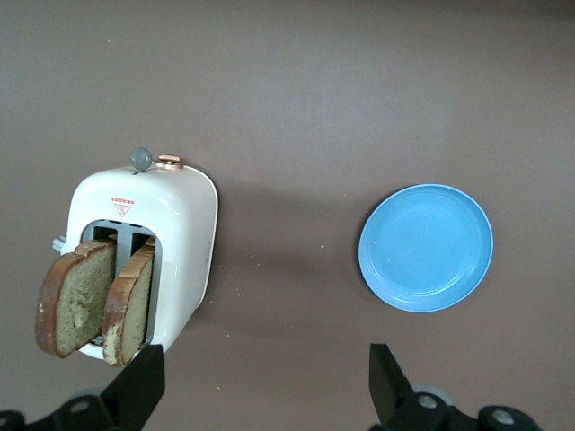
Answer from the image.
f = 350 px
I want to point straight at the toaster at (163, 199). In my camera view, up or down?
Up
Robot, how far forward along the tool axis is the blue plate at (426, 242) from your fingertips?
0.366 m
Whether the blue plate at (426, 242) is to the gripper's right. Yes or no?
Yes
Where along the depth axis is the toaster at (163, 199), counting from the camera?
0.361 m
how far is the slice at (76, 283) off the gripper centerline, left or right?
Left by 0.193 m
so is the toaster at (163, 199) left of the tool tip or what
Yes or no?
Yes
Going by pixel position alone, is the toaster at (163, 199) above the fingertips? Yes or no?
Yes
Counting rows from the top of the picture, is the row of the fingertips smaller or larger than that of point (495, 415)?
Smaller
